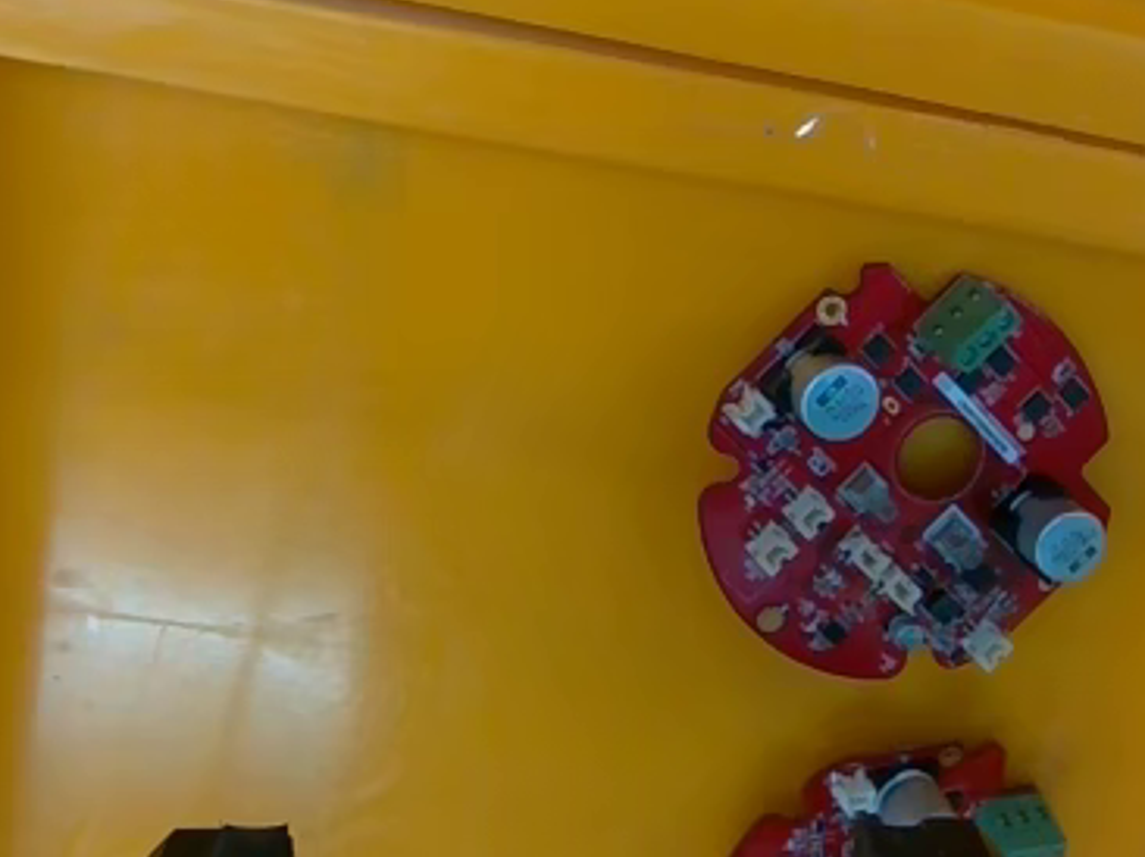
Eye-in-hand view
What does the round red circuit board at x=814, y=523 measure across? Approx. 3.6 inches.
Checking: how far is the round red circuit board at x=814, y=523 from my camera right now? Approx. 10.2 inches.
